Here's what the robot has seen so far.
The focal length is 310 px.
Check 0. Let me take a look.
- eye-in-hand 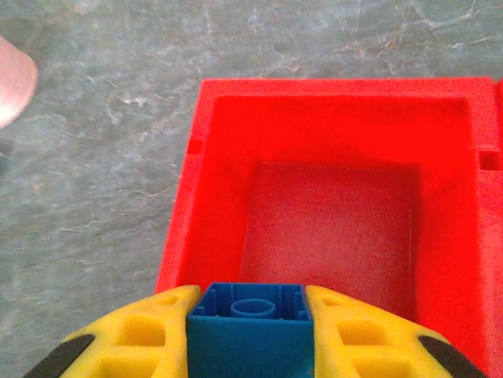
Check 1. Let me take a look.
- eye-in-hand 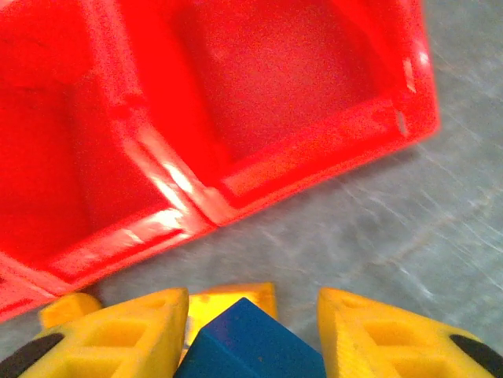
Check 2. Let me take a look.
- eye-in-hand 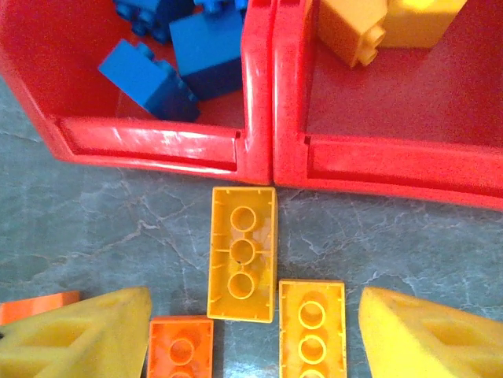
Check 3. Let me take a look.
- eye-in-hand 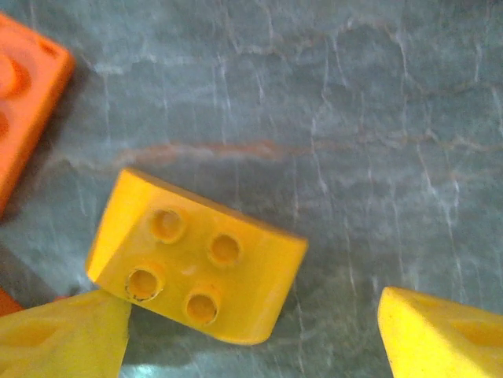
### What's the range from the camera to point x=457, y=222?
3.9in

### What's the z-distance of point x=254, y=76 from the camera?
3.9in

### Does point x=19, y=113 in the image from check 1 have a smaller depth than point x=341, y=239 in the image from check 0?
no

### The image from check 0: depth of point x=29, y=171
10.0in

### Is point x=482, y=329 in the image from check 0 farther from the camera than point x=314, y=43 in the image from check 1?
no

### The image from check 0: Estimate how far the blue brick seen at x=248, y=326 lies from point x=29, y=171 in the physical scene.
10.4in

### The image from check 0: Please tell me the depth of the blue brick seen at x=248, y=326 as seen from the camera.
2.9in

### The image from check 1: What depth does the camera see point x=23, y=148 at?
8.2in

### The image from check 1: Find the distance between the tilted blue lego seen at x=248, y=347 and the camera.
3.1in

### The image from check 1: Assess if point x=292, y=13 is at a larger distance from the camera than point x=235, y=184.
yes

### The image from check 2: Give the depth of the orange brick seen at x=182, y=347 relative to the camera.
6.2in

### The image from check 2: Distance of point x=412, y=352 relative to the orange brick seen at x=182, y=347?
4.9in

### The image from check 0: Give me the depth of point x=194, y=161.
5.1in

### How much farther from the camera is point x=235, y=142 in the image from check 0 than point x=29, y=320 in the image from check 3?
3.3in

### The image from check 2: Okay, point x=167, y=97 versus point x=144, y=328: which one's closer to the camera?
point x=144, y=328

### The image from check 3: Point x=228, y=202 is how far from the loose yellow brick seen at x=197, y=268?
1.0in

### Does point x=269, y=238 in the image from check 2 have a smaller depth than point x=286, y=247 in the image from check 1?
yes

